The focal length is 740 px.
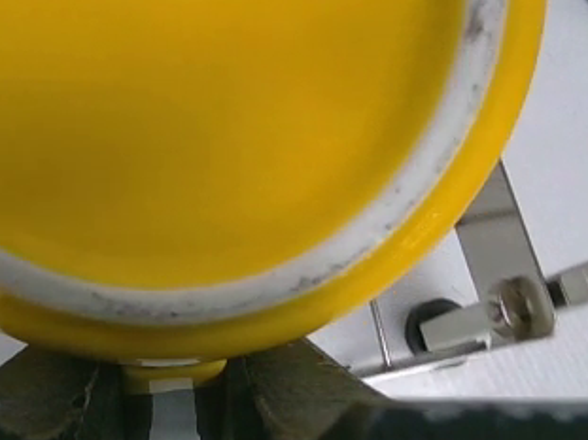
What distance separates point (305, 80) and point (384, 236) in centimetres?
1.9

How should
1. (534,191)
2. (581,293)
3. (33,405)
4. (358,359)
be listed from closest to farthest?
(33,405)
(581,293)
(358,359)
(534,191)

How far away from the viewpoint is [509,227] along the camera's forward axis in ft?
0.672

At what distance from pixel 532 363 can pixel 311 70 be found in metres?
0.222

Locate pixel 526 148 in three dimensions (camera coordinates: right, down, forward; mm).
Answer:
(90, -29, 305)

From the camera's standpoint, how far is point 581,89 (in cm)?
32.3

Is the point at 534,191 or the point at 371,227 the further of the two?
the point at 534,191

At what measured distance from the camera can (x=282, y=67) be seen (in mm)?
81

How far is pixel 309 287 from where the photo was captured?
0.082 meters

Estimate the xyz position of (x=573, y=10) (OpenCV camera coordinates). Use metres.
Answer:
(0.119, -0.091, 0.335)

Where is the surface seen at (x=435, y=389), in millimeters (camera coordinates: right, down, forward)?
(47, 57, 264)

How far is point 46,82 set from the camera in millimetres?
78

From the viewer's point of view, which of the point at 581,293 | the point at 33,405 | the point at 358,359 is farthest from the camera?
the point at 358,359

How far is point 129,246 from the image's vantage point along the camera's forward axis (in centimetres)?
7.9

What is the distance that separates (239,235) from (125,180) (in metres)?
0.014

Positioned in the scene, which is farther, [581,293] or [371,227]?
[581,293]

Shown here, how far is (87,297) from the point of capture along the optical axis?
0.079 metres

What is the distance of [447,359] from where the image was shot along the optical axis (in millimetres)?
267

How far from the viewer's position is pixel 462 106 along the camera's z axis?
0.082 meters

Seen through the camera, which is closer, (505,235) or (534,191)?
(505,235)
